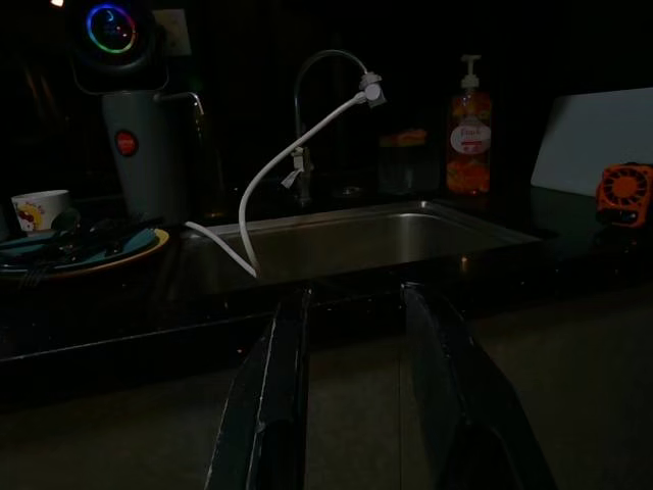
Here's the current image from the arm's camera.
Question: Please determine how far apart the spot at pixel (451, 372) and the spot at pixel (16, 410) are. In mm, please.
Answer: I'd say 452 mm.

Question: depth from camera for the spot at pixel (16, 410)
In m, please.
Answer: 0.374 m or so.

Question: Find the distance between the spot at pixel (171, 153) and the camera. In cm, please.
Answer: Approximately 76.4 cm.

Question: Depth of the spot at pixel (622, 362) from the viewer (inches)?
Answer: The depth is 23.4 in.

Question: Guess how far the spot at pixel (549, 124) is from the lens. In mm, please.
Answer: 902 mm.

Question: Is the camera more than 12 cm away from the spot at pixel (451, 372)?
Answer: No.

